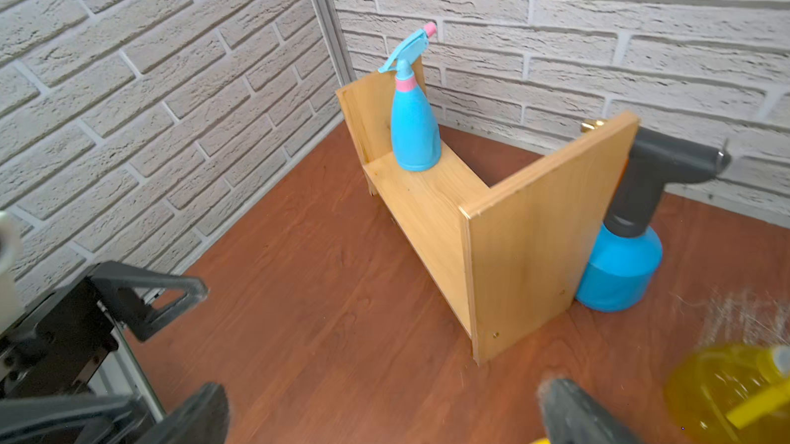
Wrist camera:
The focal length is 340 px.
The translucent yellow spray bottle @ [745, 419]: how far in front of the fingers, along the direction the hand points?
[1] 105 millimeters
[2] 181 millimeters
1

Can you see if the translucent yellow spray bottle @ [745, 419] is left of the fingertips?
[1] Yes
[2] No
2

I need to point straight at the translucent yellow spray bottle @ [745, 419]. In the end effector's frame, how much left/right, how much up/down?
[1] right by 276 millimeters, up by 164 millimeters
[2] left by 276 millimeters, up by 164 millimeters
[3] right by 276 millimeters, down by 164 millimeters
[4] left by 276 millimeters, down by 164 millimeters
3

